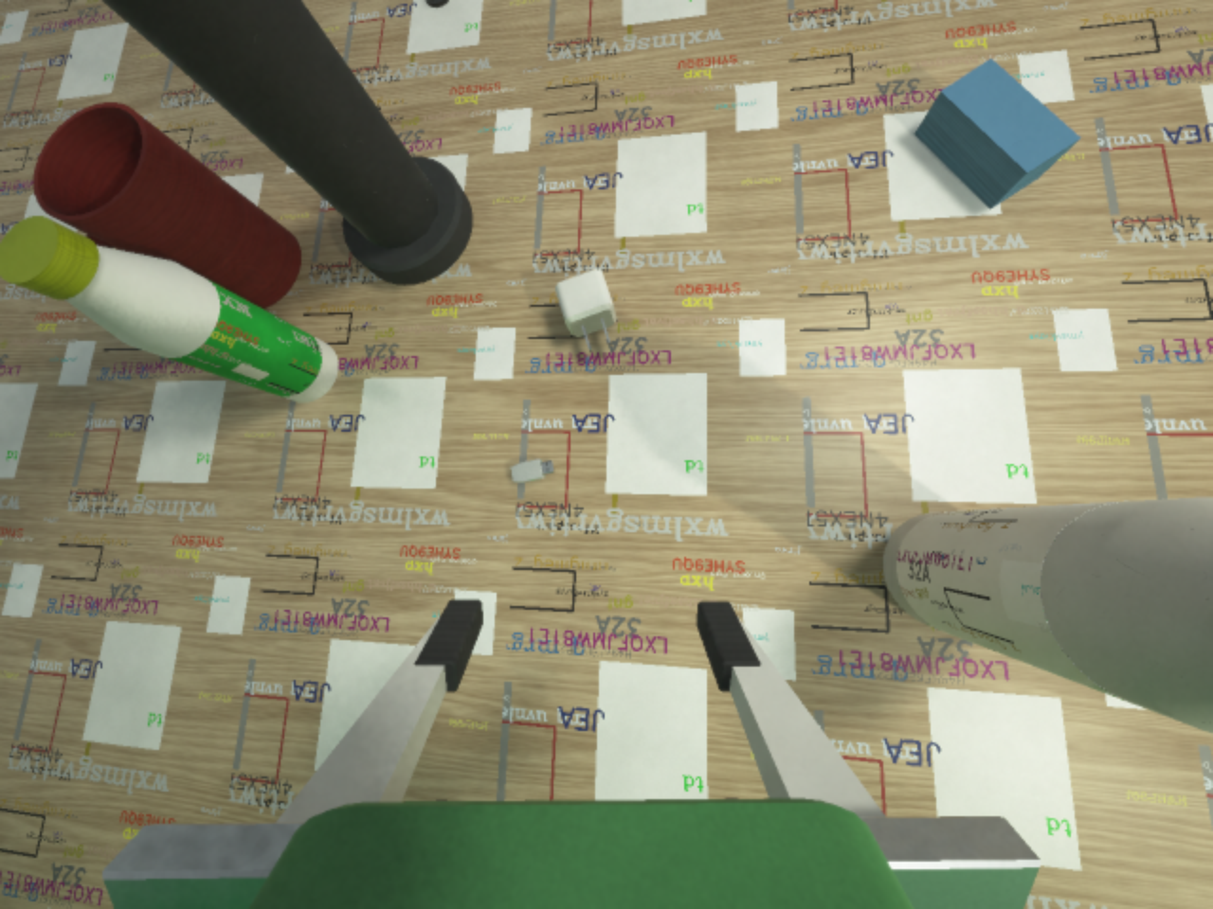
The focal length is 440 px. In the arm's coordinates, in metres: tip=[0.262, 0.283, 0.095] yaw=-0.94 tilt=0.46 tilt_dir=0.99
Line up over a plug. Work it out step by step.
Plug: pixel (531, 470)
Spot straight below the gripper: (633, 565)
Error right in the picture ≈ -0.063 m
Error up in the picture ≈ 0.057 m
Picture right, in the arm's axes = (cos(yaw), sin(yaw)) = (cos(-0.94), sin(-0.94)) = (0.590, -0.808)
Picture up, in the arm's axes = (-sin(yaw), cos(yaw)) = (0.808, 0.590)
Move = error right * picture right + error up * picture up = -0.063 * (0.590, -0.808) + 0.057 * (0.808, 0.590) = (0.009, 0.085) m
New position = tip + move = (0.262, 0.283) + (0.009, 0.085) = (0.271, 0.368) m
Length of the move = sqrt(0.009^2 + 0.085^2) = 0.085 m
Lined up before moving (within 0.02 m)? 0.085 >= 0.02, so no
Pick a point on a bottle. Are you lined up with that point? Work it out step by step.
Bottle: pixel (1075, 593)
Spot straight below the gripper: (633, 565)
Error right in the picture ≈ 0.138 m
Error up in the picture ≈ 0.004 m
Picture right, in the arm's axes = (cos(yaw), sin(yaw)) = (cos(-0.94), sin(-0.94)) = (0.590, -0.808)
Picture up, in the arm's axes = (-sin(yaw), cos(yaw)) = (0.808, 0.590)
Move = error right * picture right + error up * picture up = 0.138 * (0.590, -0.808) + 0.004 * (0.808, 0.590) = (0.085, -0.109) m
New position = tip + move = (0.262, 0.283) + (0.085, -0.109) = (0.347, 0.174) m
Length of the move = sqrt(0.085^2 + (-0.109)^2) = 0.138 m
Lined up (within 0.02 m)? 0.138 >= 0.02, so no
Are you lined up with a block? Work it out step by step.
Block: pixel (994, 133)
Spot straight below the gripper: (633, 565)
Error right in the picture ≈ 0.204 m
Error up in the picture ≈ 0.240 m
Picture right, in the arm's axes = (cos(yaw), sin(yaw)) = (cos(-0.94), sin(-0.94)) = (0.590, -0.808)
Picture up, in the arm's axes = (-sin(yaw), cos(yaw)) = (0.808, 0.590)
Move = error right * picture right + error up * picture up = 0.204 * (0.590, -0.808) + 0.240 * (0.808, 0.590) = (0.314, -0.023) m
New position = tip + move = (0.262, 0.283) + (0.314, -0.023) = (0.576, 0.260) m
Length of the move = sqrt(0.314^2 + (-0.023)^2) = 0.315 m
Lined up (within 0.02 m)? 0.315 >= 0.02, so no
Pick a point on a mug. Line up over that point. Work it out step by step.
Mug: pixel (162, 203)
Spot straight below the gripper: (633, 565)
Error right in the picture ≈ -0.256 m
Error up in the picture ≈ 0.199 m
Picture right, in the arm's axes = (cos(yaw), sin(yaw)) = (cos(-0.94), sin(-0.94)) = (0.590, -0.808)
Picture up, in the arm's axes = (-sin(yaw), cos(yaw)) = (0.808, 0.590)
Move = error right * picture right + error up * picture up = -0.256 * (0.590, -0.808) + 0.199 * (0.808, 0.590) = (0.010, 0.324) m
New position = tip + move = (0.262, 0.283) + (0.010, 0.324) = (0.272, 0.607) m
Length of the move = sqrt(0.010^2 + 0.324^2) = 0.324 m
Lined up before moving (within 0.02 m)? 0.324 >= 0.02, so no
